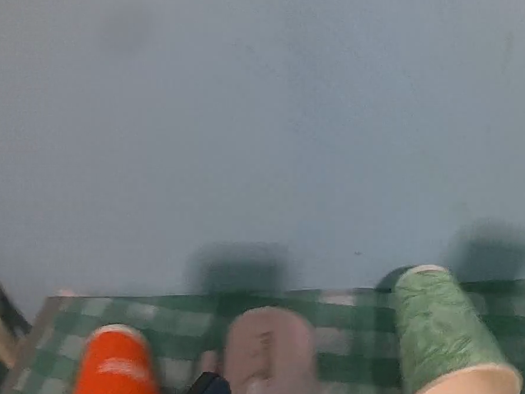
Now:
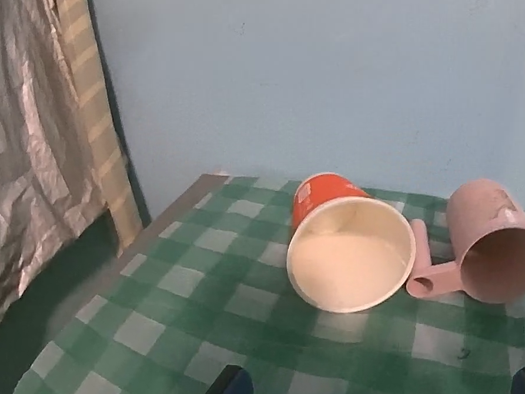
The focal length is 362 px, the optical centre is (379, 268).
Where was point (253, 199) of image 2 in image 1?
[79, 332]
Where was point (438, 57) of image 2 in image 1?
[198, 148]
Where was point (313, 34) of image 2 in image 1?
[76, 154]
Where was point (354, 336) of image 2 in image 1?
out of view
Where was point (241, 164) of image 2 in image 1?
[73, 283]
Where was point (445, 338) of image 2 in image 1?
out of view
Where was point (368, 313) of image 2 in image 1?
out of view
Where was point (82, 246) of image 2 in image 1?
out of view
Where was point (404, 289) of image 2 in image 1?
out of view
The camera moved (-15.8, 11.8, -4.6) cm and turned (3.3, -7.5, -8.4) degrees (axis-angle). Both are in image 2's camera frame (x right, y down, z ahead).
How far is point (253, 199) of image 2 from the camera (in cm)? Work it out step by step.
Same point in image 1: (79, 332)
Lens distortion: too large to triangulate
Depth ≈ 37.5 cm
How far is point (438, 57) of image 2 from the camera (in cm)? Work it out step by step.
Same point in image 1: (198, 148)
Lens distortion: too large to triangulate
Depth ≈ 32.5 cm
